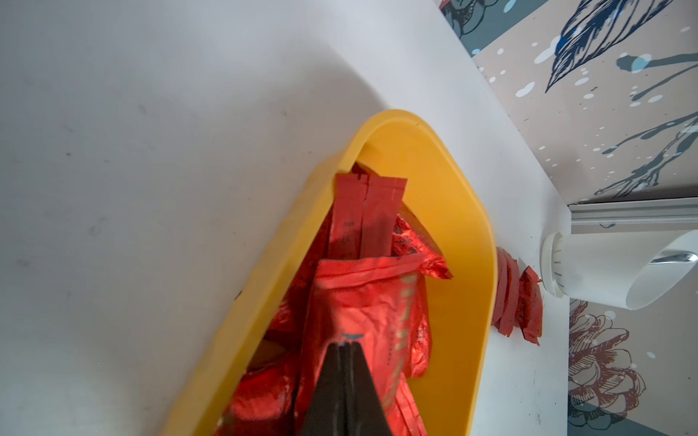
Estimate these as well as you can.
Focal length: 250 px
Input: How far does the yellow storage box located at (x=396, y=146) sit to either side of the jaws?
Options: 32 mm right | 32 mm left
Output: 32 mm right
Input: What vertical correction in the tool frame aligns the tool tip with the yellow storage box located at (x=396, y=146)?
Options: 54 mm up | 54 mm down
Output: 54 mm up
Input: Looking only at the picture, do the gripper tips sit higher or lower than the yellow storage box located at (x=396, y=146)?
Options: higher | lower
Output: lower
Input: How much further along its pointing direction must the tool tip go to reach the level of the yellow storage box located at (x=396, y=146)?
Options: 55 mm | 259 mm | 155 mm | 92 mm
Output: 92 mm
